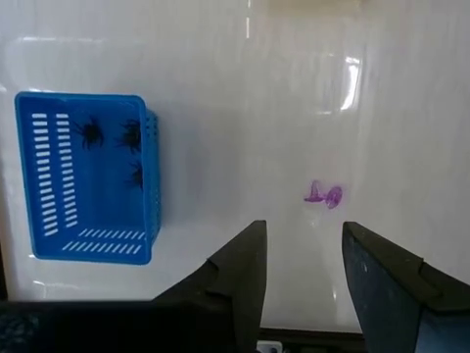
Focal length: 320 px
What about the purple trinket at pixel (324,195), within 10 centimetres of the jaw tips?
no
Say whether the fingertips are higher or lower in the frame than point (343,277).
higher
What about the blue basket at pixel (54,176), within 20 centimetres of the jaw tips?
no
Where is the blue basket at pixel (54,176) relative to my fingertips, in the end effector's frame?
left: 22.8 centimetres / down: 4.7 centimetres / forward: 19.1 centimetres
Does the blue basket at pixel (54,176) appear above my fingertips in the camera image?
yes
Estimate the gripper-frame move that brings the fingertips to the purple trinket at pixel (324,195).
right: 3.8 centimetres / down: 7.3 centimetres / forward: 20.8 centimetres
